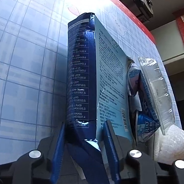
The camera is separated from the blue carton at x=97, y=78 by 12 centimeters.
The camera is separated from pixel x=39, y=176 by 6 centimeters.
The camera is separated from pixel x=38, y=86 by 14 centimeters.
